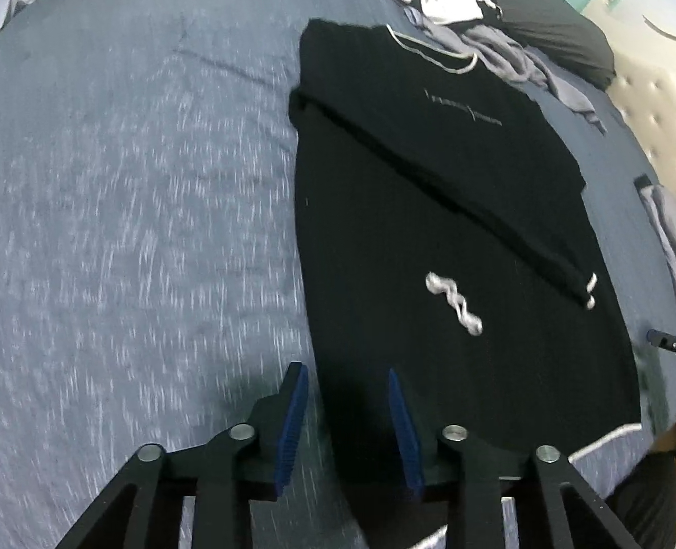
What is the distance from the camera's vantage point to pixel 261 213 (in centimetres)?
22.8

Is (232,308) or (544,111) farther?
(544,111)

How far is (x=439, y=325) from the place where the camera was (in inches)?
8.82

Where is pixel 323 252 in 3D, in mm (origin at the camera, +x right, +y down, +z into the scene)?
(-10, -15, 222)

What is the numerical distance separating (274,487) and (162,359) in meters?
0.14

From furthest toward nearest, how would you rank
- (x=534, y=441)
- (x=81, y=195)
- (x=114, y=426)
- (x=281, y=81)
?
(x=281, y=81) > (x=534, y=441) > (x=81, y=195) > (x=114, y=426)

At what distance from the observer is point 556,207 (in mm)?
335

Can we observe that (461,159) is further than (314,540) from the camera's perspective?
Yes

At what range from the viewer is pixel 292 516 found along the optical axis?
0.496 feet

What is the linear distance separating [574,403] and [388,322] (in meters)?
0.23

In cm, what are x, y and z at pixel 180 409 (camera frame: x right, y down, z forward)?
(-9.5, 8.0, 16.0)

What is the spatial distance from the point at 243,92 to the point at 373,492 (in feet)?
1.14

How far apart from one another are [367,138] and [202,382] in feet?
0.78

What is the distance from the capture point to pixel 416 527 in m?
0.16

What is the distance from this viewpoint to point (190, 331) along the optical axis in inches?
7.19

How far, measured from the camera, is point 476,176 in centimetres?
30.3

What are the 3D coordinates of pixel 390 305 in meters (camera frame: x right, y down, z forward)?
(0.037, 0.021, 0.218)

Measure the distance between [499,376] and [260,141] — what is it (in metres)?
0.28

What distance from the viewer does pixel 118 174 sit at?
19.8 cm

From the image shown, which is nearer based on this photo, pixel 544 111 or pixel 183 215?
pixel 183 215

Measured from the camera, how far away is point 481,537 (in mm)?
39

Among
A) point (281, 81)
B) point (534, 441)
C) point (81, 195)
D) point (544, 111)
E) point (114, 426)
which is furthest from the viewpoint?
point (544, 111)

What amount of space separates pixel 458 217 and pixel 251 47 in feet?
1.00
